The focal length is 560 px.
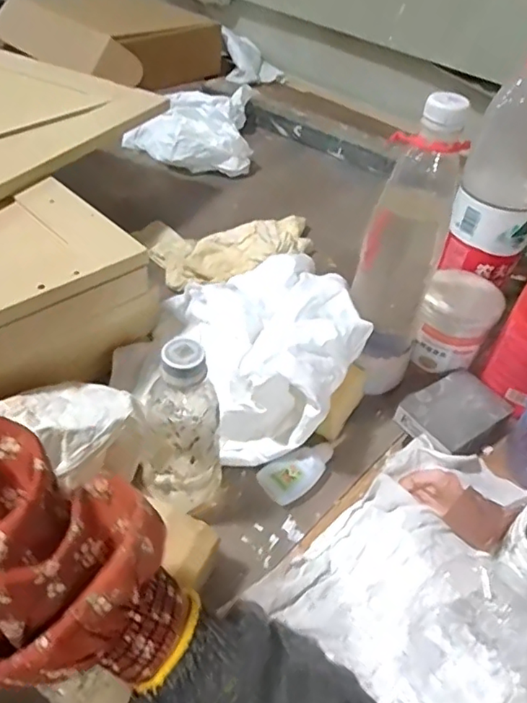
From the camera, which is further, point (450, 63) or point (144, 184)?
point (450, 63)

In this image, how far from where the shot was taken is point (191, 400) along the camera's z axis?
1.254 ft

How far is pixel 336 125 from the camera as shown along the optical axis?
3.130 ft

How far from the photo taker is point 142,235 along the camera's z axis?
740 millimetres

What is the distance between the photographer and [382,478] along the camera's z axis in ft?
1.613

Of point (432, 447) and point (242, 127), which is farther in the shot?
point (242, 127)

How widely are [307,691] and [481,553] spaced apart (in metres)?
0.228

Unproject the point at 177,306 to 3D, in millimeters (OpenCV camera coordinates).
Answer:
(-95, -50, 620)

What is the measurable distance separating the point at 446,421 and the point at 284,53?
1.019m

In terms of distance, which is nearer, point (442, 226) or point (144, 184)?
point (442, 226)

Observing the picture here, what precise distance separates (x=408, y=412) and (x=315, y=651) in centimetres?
28.0

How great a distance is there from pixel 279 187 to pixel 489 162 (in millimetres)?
364

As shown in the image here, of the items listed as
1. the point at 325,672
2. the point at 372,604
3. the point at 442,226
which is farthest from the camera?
the point at 442,226

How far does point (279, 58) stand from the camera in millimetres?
1245

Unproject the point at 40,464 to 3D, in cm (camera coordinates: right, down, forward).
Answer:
(-10.0, 5.1, 25.2)

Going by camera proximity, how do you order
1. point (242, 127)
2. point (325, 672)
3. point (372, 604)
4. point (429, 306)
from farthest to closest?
point (242, 127), point (429, 306), point (372, 604), point (325, 672)

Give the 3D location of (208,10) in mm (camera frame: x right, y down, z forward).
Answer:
(-120, -752, 1235)

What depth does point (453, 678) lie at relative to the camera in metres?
0.389

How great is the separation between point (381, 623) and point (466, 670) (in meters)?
0.063

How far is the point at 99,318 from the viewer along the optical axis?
50.9 centimetres

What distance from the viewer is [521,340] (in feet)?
1.735

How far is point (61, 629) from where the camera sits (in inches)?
9.18

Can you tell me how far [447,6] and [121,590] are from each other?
1101mm
